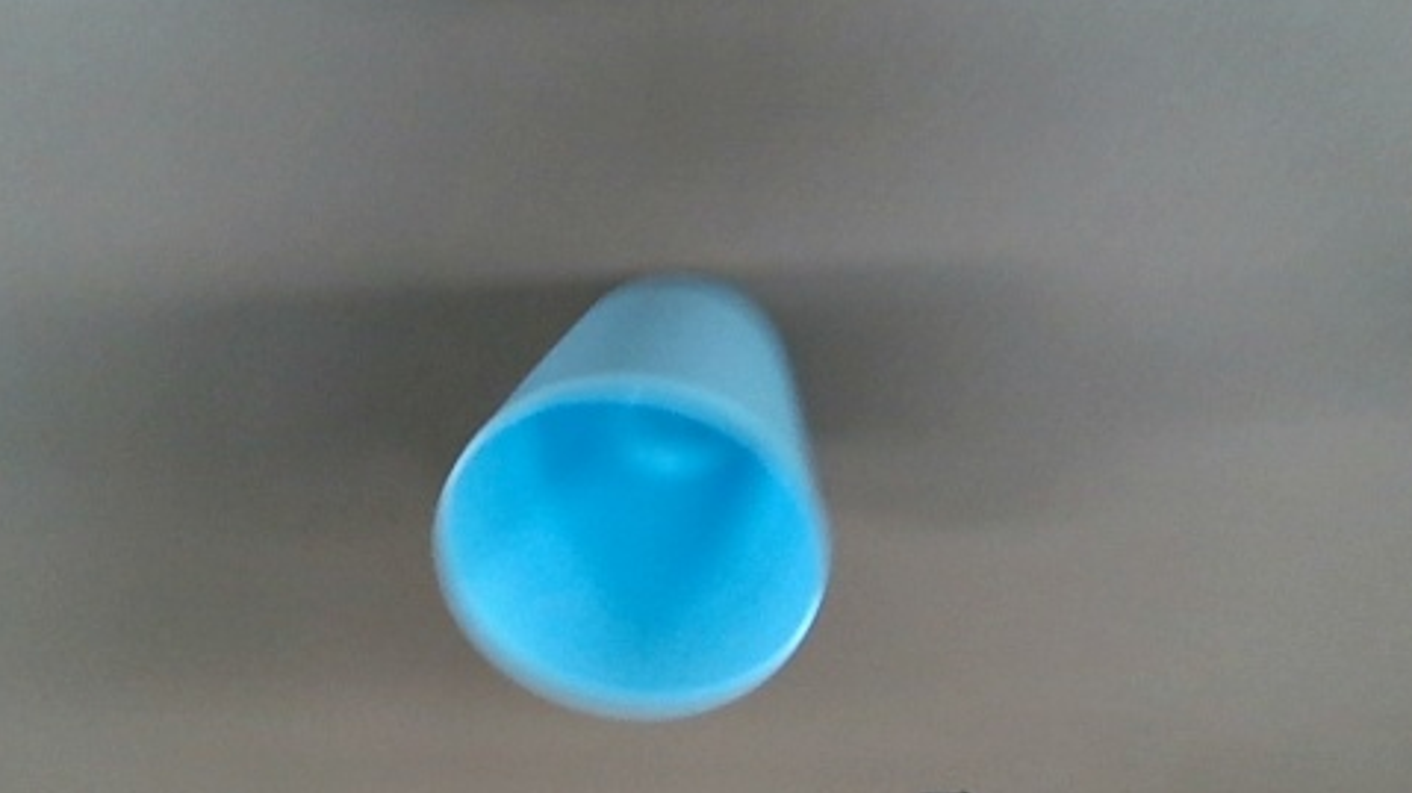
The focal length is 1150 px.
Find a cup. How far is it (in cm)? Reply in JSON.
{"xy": [632, 546], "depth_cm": 28.1}
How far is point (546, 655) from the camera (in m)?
0.242
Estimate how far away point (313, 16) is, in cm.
26.8
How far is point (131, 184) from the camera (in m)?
0.293
